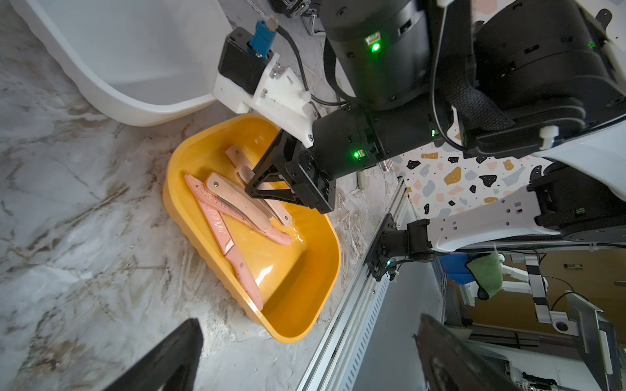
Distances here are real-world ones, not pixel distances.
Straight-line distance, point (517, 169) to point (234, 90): 0.781 m.
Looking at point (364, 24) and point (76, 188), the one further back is point (76, 188).
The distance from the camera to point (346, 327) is 0.424 m.
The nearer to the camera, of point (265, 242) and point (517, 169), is point (265, 242).
